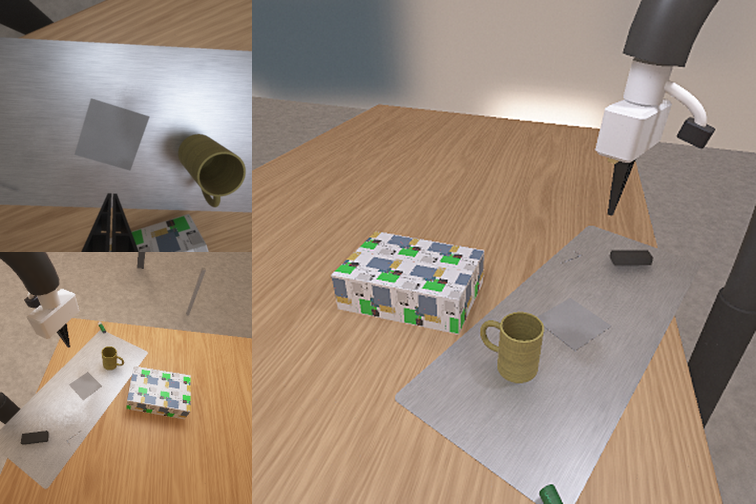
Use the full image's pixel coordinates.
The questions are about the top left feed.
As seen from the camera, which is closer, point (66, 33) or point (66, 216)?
point (66, 33)

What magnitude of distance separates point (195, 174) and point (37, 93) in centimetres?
27.0

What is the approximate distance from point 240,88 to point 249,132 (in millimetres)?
79

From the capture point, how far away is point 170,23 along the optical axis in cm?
34.3

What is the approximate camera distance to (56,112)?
1.185 ft

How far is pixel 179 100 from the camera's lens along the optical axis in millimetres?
371

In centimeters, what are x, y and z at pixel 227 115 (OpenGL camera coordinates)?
(17.2, 1.7, -38.3)

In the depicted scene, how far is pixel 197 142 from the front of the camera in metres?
0.35

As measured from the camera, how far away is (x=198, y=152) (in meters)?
0.33

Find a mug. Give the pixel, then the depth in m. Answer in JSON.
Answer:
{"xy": [215, 170], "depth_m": 0.373}

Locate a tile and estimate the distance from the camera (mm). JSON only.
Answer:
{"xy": [111, 134], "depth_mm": 374}

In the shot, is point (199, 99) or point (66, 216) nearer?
point (199, 99)

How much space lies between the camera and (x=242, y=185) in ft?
1.36

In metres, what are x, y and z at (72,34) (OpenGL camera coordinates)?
(-0.083, 0.140, -0.337)

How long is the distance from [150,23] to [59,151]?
25.4cm

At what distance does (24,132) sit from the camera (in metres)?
0.36

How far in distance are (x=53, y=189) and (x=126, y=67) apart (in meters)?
0.25

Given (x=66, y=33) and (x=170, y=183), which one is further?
(x=170, y=183)

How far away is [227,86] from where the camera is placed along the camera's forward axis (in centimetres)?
37.1
